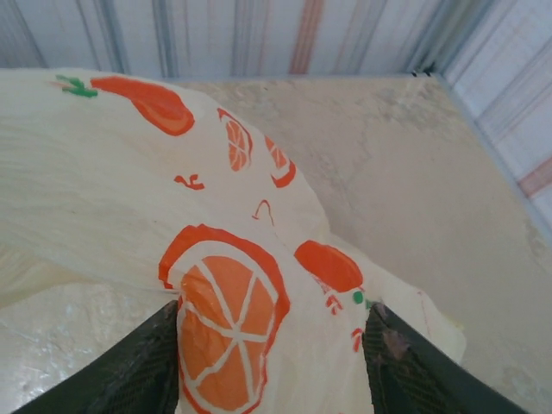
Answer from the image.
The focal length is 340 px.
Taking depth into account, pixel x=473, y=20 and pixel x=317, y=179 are 400 mm apart.
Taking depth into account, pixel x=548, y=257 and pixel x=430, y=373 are 485 mm apart.
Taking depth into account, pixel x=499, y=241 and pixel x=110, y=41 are 605 mm apart.
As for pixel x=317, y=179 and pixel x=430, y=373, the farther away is pixel x=317, y=179.
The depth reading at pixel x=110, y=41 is 497 mm.
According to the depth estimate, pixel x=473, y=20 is 553 mm from the camera.
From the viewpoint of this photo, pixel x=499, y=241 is 430 mm away.
